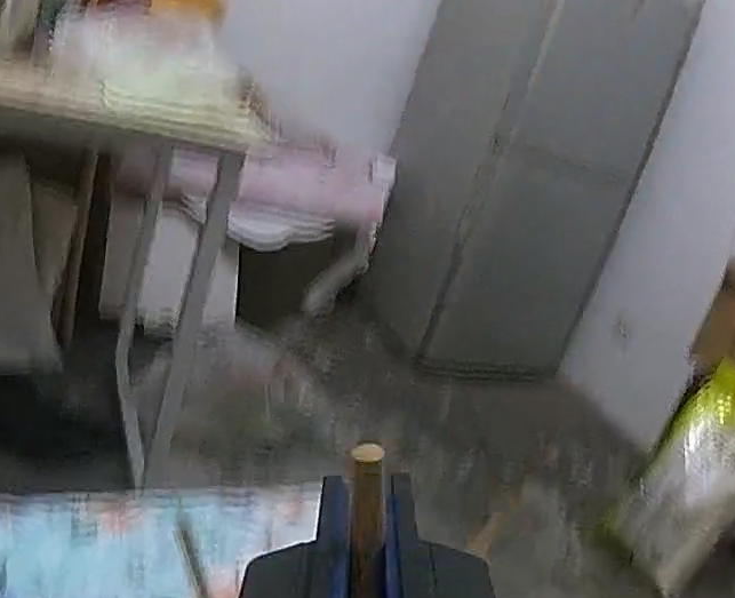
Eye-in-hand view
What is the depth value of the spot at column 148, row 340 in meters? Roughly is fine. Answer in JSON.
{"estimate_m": 1.7}
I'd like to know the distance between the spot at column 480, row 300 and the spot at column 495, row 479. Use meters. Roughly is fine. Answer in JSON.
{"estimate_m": 0.6}
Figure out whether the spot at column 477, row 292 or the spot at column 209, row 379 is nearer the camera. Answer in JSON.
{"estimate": "spot at column 209, row 379"}
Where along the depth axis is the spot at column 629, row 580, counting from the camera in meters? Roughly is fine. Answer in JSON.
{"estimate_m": 1.5}
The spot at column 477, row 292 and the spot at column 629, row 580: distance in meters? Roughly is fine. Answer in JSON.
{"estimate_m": 1.0}
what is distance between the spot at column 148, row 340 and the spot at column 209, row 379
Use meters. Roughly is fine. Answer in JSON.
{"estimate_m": 0.3}
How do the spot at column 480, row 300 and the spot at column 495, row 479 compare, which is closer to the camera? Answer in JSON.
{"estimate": "spot at column 495, row 479"}
